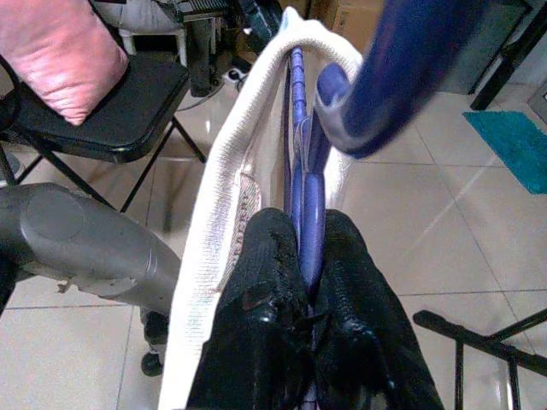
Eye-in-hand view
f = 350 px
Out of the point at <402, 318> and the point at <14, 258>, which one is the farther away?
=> The point at <14, 258>.
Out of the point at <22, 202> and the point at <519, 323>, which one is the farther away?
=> The point at <519, 323>.
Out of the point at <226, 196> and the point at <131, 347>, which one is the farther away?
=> The point at <131, 347>.
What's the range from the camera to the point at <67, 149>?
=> 807 millimeters.
